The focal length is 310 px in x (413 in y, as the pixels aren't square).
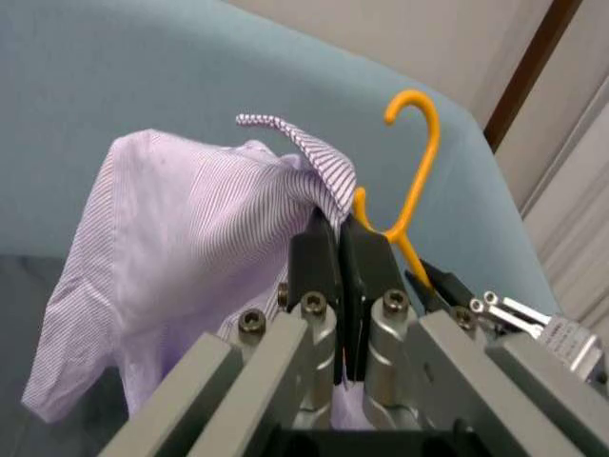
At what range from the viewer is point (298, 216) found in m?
0.143

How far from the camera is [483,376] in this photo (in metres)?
0.061

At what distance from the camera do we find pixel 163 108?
492 millimetres

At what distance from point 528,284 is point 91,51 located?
0.778 metres

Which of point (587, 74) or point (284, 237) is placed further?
point (587, 74)

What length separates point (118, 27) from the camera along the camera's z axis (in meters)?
0.436

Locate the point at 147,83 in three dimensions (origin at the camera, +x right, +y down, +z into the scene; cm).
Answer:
(-23.8, -17.1, 47.3)

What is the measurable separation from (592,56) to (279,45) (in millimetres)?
929

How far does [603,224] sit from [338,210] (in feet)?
3.689

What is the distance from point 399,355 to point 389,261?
0.027 m

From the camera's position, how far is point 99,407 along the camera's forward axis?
1.295ft

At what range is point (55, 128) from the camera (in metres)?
0.459

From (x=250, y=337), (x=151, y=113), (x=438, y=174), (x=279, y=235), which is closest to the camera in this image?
(x=250, y=337)

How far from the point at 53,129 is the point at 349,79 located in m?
0.494

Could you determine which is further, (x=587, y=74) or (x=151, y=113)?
(x=587, y=74)

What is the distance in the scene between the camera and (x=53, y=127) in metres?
0.457

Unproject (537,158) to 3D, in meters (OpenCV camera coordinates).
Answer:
(0.779, -0.179, 1.008)

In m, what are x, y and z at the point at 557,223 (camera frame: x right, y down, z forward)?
(0.813, -0.018, 0.970)

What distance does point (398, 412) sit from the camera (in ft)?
0.306

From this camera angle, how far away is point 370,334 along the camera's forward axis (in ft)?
0.301

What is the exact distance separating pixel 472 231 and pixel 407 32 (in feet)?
1.194

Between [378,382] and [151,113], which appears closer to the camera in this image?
[378,382]

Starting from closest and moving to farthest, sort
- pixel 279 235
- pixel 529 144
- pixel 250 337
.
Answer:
1. pixel 250 337
2. pixel 279 235
3. pixel 529 144
